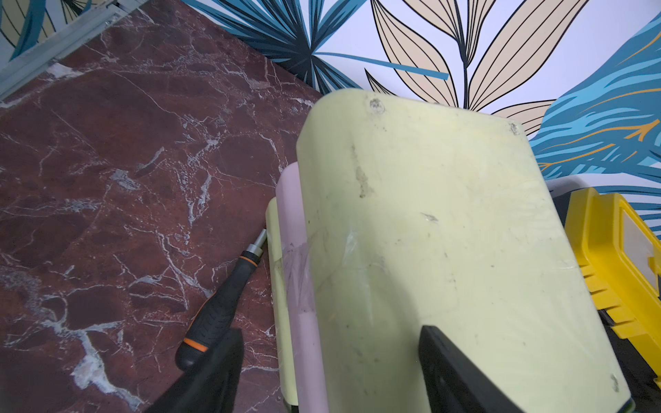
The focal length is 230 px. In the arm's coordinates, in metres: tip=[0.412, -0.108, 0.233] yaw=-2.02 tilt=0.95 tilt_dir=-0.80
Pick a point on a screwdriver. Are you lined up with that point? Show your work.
Screwdriver: pixel (212, 321)
Where the gripper would land if it went straight down: (322, 334)
Offset right in the image: about -0.043 m
Offset up in the image: about -0.002 m
Image right, in the arm's axes = (cos(yaw), sin(yaw)) = (cos(-2.02), sin(-2.02)) = (-0.434, -0.901)
Image up, in the arm's axes = (-sin(yaw), cos(yaw)) = (0.901, -0.434)
Move = offset right * image right + offset up * image up = -0.043 * (-0.434, -0.901) + (-0.002) * (0.901, -0.434) = (0.017, 0.040) m
Target = tip + move = (0.412, -0.108) + (0.017, 0.040) = (0.429, -0.068) m
Length of the move = sqrt(0.017^2 + 0.040^2) = 0.043 m
Lined up (within 0.02 m)? 0.043 >= 0.02, so no
